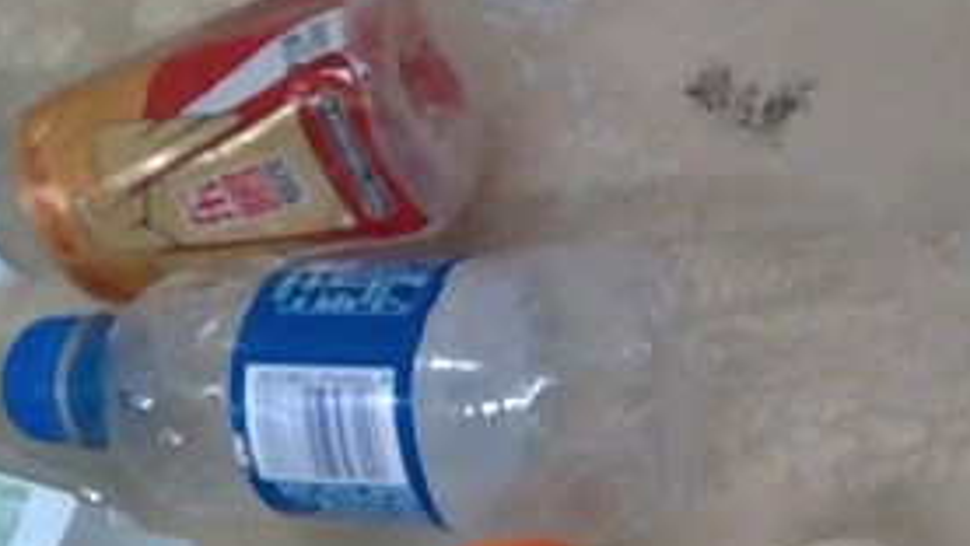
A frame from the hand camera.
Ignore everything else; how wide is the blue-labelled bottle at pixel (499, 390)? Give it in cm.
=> The width across the blue-labelled bottle at pixel (499, 390) works out to 5.1 centimeters.
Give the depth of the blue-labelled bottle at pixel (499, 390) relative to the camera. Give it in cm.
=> Seen from the camera, the blue-labelled bottle at pixel (499, 390) lies at a depth of 26.0 centimeters.
